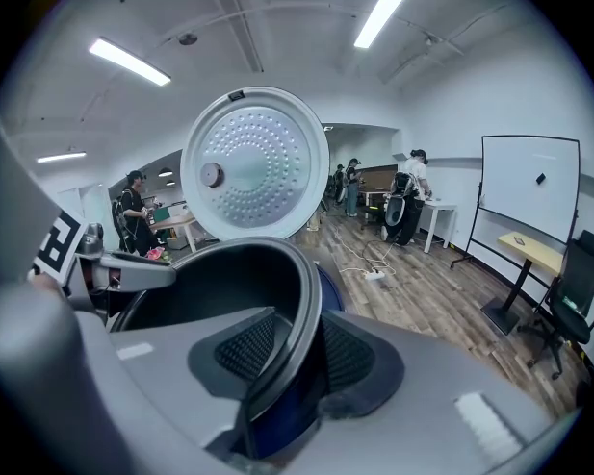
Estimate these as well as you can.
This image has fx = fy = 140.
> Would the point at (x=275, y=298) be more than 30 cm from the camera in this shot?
no
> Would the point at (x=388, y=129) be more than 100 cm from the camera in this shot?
yes
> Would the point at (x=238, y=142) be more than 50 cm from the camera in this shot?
no
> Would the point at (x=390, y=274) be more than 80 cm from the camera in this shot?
yes
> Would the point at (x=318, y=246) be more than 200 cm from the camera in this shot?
yes
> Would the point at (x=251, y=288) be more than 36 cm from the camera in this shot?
no
